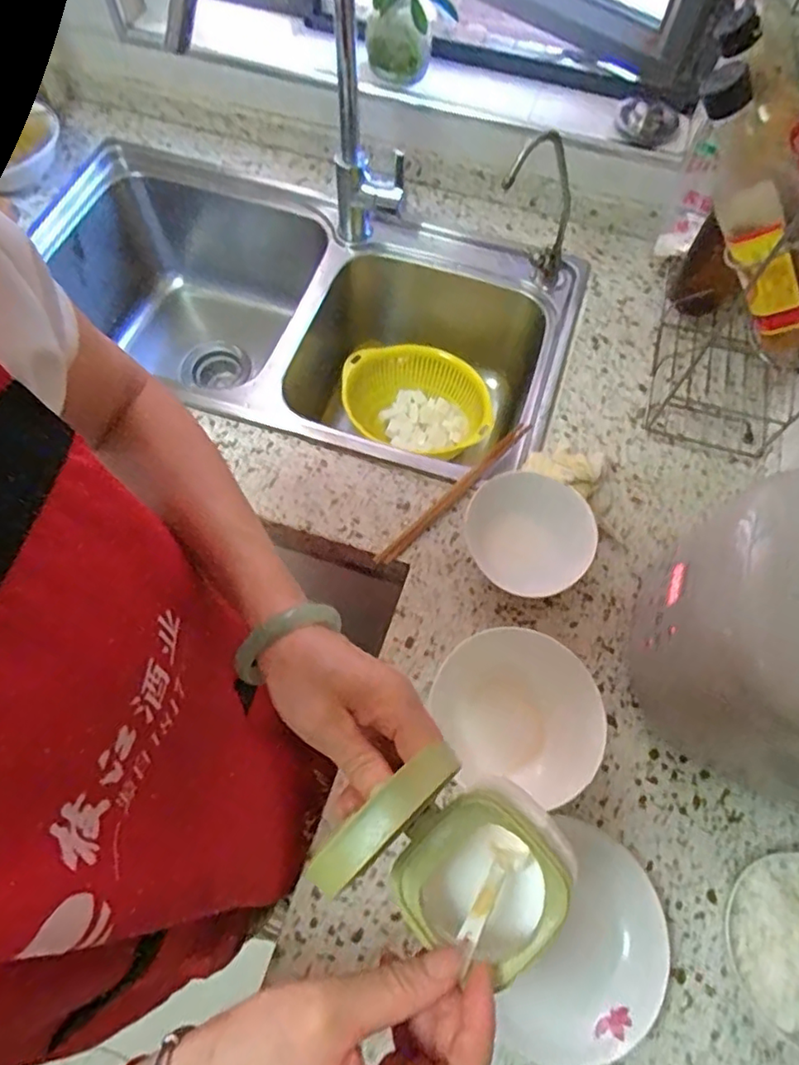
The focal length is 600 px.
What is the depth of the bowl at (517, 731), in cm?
55.7
